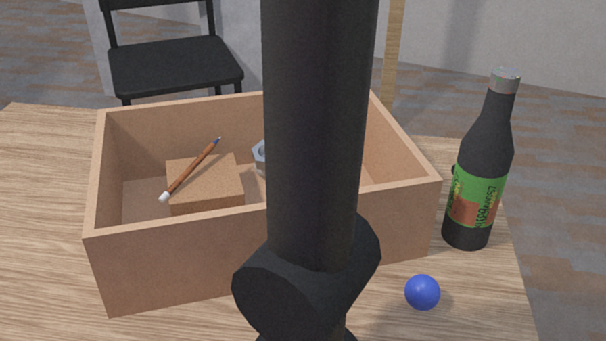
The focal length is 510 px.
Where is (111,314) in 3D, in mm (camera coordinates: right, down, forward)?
(-209, 157, 554)

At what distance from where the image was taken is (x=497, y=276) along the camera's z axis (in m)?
0.611

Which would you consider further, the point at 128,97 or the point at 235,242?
the point at 128,97

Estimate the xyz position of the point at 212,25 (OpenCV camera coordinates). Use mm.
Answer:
(-361, -576, 2022)

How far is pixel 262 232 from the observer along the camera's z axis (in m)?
0.541

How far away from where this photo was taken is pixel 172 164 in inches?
27.87

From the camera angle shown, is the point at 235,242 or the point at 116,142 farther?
the point at 116,142

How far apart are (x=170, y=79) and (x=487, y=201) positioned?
1.359m

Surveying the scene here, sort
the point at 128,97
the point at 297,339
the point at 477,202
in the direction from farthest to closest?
the point at 128,97, the point at 477,202, the point at 297,339

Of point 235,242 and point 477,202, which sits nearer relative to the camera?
point 235,242

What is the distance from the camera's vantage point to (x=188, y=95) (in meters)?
2.621

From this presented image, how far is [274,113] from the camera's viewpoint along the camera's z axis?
0.971 ft

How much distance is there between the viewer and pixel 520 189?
2002 millimetres

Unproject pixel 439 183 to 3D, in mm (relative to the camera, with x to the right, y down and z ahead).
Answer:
(152, 15, 568)

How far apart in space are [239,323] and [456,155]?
0.454 meters

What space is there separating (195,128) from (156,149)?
0.210 feet

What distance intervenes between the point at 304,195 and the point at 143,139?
18.24 inches

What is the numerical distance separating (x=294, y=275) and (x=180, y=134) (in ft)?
1.420

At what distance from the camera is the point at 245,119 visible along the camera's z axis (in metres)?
0.745

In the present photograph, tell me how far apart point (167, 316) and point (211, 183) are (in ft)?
0.612

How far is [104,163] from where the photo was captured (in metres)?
0.613

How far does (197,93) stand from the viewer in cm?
264.0

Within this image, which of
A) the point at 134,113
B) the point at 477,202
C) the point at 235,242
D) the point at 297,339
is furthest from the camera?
the point at 134,113
